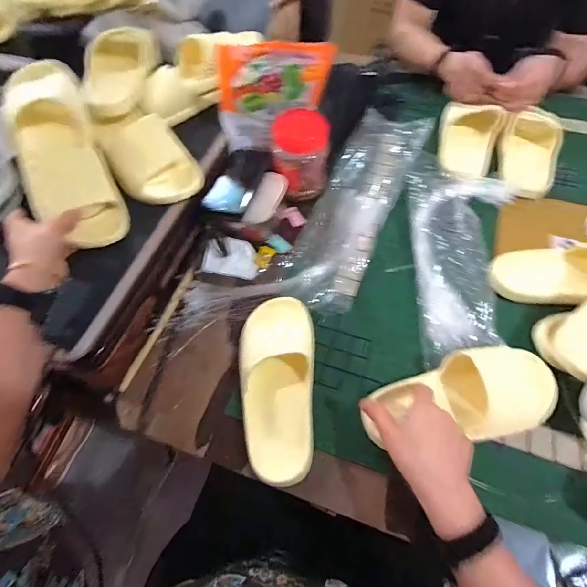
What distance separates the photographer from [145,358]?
0.555m

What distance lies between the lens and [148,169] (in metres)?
0.543

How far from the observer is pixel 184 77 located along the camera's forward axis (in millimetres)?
641

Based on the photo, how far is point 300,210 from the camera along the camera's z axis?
679 mm

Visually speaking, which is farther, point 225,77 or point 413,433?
point 225,77

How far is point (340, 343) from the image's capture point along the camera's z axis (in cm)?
55.3

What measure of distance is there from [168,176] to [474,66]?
1.946 feet

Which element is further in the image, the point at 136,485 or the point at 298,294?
the point at 136,485

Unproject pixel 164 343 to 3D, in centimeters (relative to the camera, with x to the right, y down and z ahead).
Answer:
(-19.6, 7.7, 56.5)

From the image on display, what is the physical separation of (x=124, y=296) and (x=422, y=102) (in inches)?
32.08

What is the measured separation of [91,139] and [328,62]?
1.267ft

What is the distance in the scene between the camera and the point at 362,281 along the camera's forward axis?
59.9cm

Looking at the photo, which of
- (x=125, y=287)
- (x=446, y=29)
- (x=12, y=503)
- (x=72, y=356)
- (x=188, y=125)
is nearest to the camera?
(x=12, y=503)

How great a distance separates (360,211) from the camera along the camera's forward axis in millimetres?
638

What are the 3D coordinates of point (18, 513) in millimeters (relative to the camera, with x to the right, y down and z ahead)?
(-215, 172, 289)

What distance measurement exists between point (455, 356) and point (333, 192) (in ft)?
1.142

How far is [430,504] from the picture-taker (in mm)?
361

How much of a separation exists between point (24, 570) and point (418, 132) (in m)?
0.808

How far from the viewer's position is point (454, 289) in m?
0.562

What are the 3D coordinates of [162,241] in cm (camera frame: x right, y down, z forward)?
(-19.6, -7.8, 55.1)

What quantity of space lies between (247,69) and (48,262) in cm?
39.3

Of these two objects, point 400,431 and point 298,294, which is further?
point 298,294

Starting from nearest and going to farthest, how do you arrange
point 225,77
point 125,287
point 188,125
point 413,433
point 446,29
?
point 413,433 < point 125,287 < point 225,77 < point 188,125 < point 446,29
